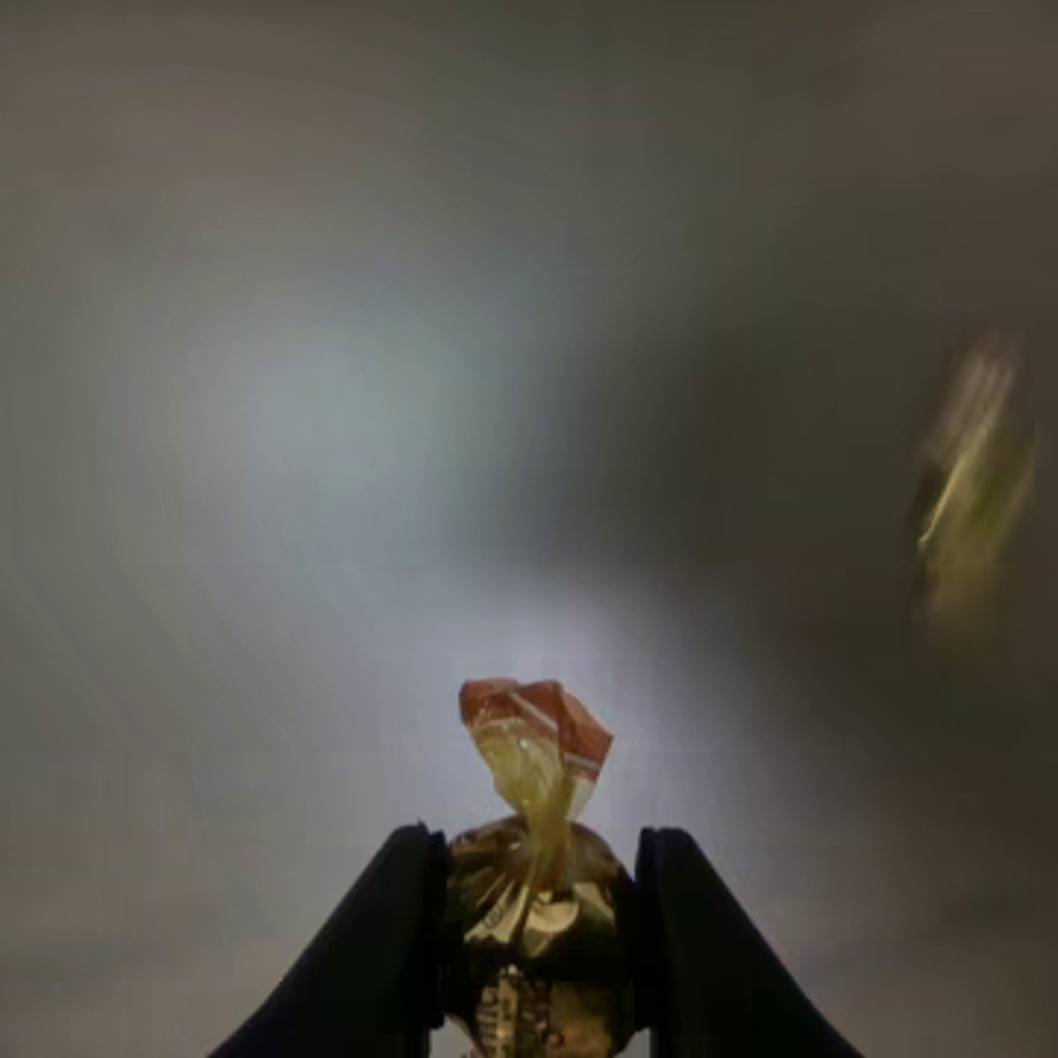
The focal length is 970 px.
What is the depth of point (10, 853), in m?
0.26
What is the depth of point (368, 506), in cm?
24.0
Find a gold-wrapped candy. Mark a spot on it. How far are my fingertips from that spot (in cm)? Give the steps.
Where the fingertips would meet: pixel (561, 834), depth ≈ 9.9 cm
Gold-wrapped candy: pixel (536, 968), depth ≈ 8.0 cm
Ahead = object depth − fingertip depth = 8.0 − 9.9 = -1.9 cm
Right of the fingertips ≈ -0.2 cm
Down from the fingertips ≈ 0.5 cm
Straight-line distance = √(ahead² + right² + down²) = √((-1.9)² + (-0.2)² + 0.5²) = 2.0 cm
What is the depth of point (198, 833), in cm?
25.3
